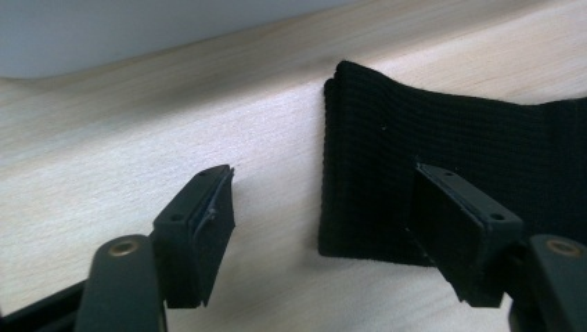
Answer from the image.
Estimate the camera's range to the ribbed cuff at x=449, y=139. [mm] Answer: Maybe 132 mm.
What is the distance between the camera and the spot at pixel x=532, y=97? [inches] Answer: It's 5.8 in away.
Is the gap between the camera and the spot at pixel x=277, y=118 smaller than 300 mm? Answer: Yes
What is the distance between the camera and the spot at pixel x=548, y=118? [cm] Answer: Around 14.1 cm.
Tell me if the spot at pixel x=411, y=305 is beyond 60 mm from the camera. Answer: Yes
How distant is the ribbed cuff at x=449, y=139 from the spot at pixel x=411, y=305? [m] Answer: I'd say 0.072 m.
